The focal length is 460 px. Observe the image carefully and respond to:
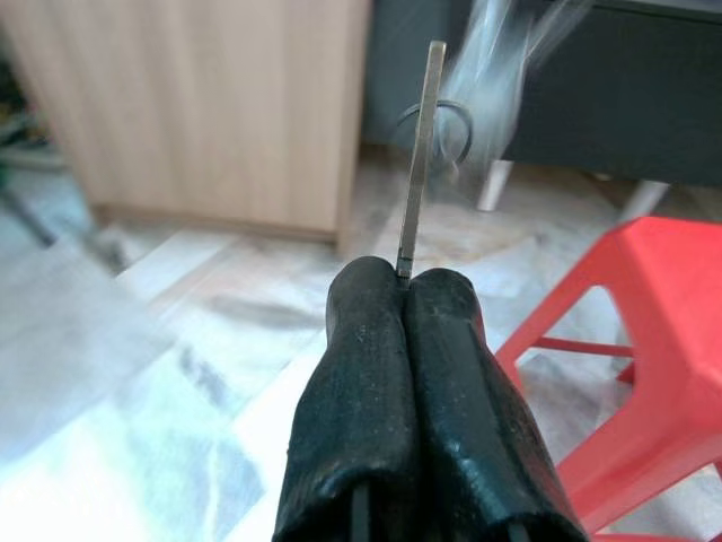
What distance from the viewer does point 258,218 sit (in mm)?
961

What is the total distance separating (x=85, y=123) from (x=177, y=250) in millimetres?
300

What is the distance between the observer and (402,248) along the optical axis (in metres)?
0.107

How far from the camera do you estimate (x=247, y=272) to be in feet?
3.224

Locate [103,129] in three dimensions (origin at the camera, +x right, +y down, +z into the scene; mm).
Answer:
(-484, -263, 838)

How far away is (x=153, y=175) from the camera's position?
0.899m

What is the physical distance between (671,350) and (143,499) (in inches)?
27.94

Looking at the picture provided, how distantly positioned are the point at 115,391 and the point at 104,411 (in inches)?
1.48

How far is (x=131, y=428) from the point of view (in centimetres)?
74.0

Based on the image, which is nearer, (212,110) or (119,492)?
(119,492)

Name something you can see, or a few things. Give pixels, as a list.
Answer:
- thin metal key (420, 158)

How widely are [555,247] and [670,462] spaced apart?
2.562ft

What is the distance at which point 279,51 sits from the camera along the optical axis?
0.714m

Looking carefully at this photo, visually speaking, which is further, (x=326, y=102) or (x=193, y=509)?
(x=326, y=102)

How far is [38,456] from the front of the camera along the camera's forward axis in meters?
0.697

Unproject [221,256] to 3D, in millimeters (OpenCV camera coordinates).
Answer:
(-316, -32, 1005)

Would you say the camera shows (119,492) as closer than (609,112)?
Yes

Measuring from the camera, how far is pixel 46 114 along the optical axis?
0.828 metres
